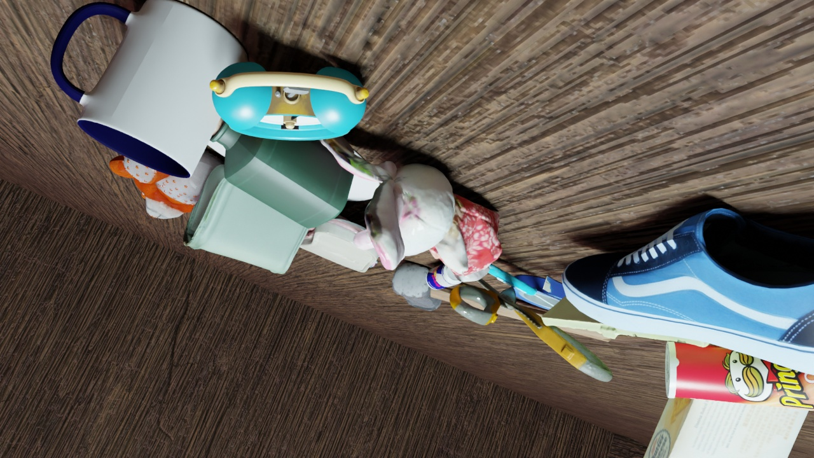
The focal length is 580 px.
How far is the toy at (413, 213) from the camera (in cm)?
49.9
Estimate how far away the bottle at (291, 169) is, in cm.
49.8
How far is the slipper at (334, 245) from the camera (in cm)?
77.5
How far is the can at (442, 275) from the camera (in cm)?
80.9
